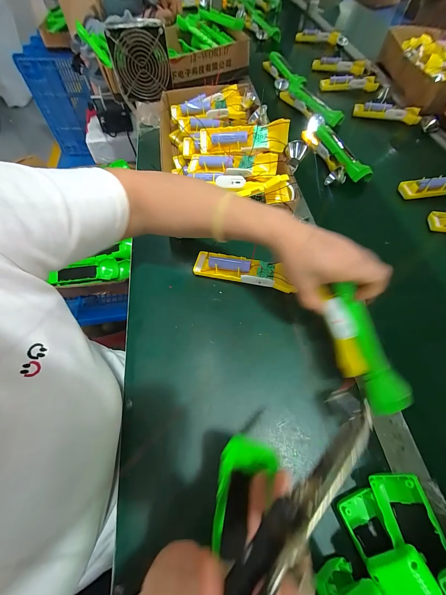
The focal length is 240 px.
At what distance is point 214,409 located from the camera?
0.985 ft

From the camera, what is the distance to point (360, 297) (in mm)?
257

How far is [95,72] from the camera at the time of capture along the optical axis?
3.083 ft

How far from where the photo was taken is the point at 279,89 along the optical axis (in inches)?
27.74

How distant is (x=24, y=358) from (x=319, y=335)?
13.02 inches

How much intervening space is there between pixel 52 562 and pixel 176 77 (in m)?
0.928

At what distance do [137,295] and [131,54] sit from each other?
1.742 ft

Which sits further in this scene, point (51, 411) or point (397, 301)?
point (397, 301)

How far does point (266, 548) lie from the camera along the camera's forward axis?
0.375 ft

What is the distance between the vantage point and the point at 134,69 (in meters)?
0.528

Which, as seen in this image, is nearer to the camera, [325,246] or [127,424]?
[325,246]

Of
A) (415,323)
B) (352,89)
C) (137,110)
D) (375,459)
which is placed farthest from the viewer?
(352,89)

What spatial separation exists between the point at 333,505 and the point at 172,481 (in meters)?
0.171

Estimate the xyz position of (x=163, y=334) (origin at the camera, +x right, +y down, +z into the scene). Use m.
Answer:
(-0.086, 0.053, 0.343)

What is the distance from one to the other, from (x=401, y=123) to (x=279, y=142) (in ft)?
1.528

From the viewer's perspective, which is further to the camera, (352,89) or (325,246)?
(352,89)

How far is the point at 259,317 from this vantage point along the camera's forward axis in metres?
0.356

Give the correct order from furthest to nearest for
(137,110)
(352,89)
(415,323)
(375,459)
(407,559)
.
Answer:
(352,89)
(137,110)
(415,323)
(375,459)
(407,559)

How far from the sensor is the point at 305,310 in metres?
0.362

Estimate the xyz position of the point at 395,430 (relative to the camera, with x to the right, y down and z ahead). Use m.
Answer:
(0.204, 0.157, 0.285)

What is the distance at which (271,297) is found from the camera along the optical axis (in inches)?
14.55

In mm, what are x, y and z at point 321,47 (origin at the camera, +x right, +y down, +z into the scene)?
(377, -961, 923)

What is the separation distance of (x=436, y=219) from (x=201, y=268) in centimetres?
43.7
